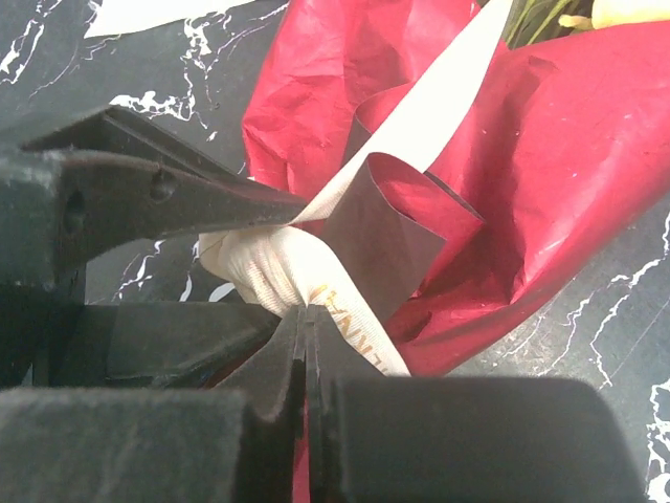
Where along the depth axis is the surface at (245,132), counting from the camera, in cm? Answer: That's 21.2 cm.
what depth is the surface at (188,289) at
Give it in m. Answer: I'd say 0.250 m.
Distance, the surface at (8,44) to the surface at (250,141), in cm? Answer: Straight line: 21.0 cm.
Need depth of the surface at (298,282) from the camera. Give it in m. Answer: That's 0.148 m.
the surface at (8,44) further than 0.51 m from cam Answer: No.
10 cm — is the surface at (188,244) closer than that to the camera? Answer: No.
